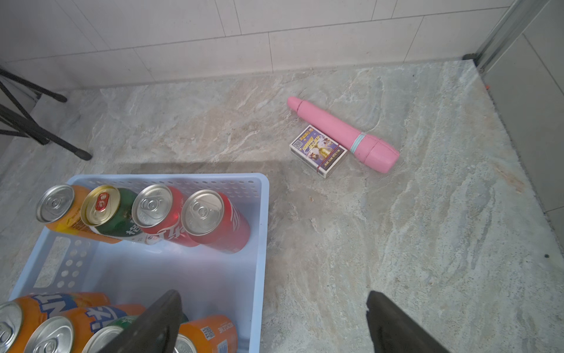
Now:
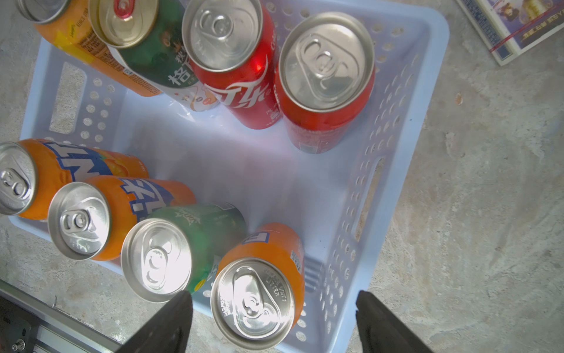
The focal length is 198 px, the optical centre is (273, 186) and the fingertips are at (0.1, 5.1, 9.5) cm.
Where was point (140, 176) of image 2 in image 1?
[101, 304]
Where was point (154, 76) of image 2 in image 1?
[117, 233]
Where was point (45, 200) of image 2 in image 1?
[22, 340]
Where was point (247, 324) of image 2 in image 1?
out of view
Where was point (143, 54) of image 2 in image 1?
[110, 225]
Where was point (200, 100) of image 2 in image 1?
[150, 238]
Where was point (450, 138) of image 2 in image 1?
[314, 221]
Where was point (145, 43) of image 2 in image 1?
[111, 220]
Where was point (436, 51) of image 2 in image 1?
[265, 189]
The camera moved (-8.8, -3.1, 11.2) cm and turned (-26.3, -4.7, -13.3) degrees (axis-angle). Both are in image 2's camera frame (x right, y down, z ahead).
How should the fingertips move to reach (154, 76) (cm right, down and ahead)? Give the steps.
Same point in image 1: (117, 233)
Lens distortion: small, but non-square pixels can throw off triangulation
Estimated depth ~ 16.3 cm
Right of the camera ~ -9.8 cm
Down from the camera ~ -8.5 cm
Offset = (right, down, depth) - fingertips = (-9.8, -8.5, 16.3) - (0.1, 5.1, 9.5) = (-9.9, -13.6, 6.8) cm
Between the fingers? no
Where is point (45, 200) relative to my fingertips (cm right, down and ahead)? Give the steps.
Same point in image 1: (22, 340)
Lens distortion: small, but non-square pixels can throw off triangulation
Estimated depth ~ 15.8 cm
Right of the camera ~ -18.3 cm
Down from the camera ~ 1.0 cm
Offset = (right, down, depth) - fingertips = (-18.3, 1.0, 15.8) - (0.1, 5.1, 9.5) = (-18.4, -4.1, 6.3) cm
Between the fingers? no
